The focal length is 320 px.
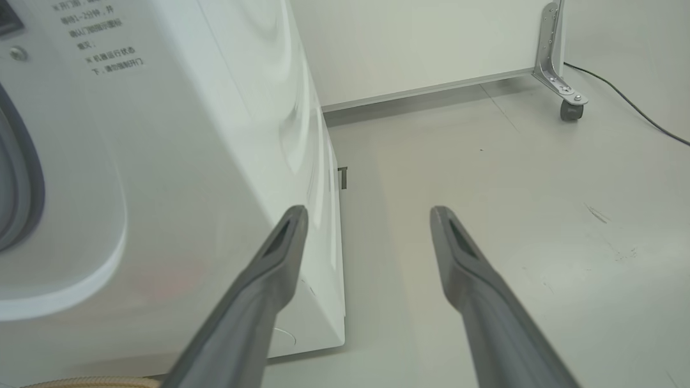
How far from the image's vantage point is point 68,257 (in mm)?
294

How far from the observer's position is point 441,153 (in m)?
0.746

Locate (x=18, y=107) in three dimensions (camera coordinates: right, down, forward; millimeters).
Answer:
(-214, -57, 204)

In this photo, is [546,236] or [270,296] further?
[546,236]

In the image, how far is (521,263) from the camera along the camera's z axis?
0.481 metres

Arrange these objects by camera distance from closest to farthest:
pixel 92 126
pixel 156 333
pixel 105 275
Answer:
pixel 92 126
pixel 105 275
pixel 156 333

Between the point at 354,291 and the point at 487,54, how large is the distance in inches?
26.56

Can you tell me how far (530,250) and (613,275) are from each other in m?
0.115

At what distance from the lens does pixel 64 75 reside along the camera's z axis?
0.192m

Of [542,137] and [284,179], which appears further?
[542,137]

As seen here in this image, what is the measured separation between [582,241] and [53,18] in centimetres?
64.6

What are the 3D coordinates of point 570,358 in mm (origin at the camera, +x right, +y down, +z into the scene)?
(285, 208, 364)

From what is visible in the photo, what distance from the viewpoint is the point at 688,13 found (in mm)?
1028

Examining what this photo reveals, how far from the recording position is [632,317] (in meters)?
0.381

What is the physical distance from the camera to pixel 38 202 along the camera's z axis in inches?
9.93

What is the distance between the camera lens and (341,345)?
42.2cm

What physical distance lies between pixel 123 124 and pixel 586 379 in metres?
0.524
